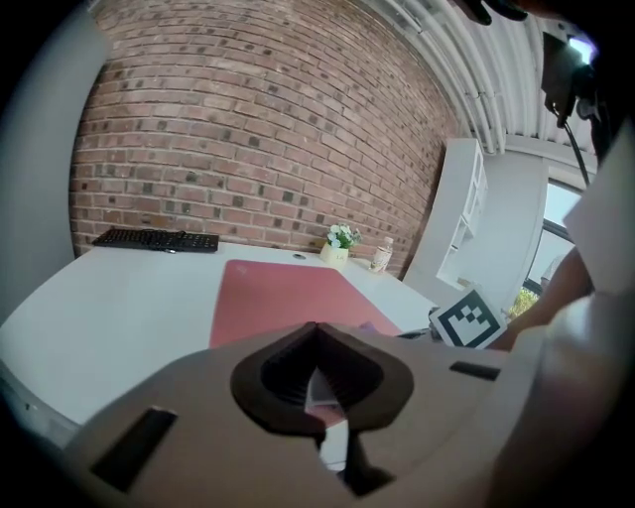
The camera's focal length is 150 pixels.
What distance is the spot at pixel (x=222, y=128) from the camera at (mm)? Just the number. 395
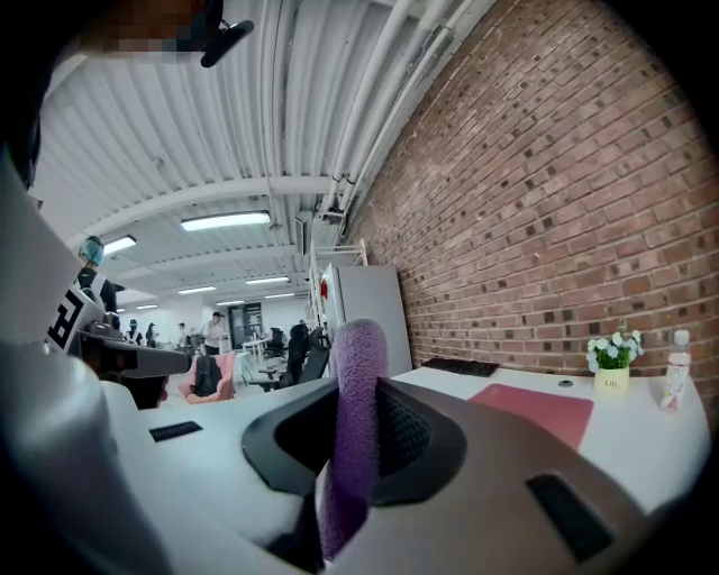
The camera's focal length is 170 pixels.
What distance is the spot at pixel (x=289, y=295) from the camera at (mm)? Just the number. 4025
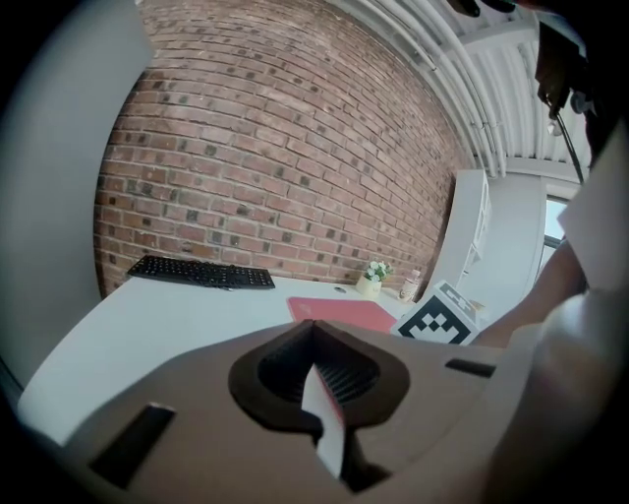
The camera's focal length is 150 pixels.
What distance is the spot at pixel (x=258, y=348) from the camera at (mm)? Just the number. 66
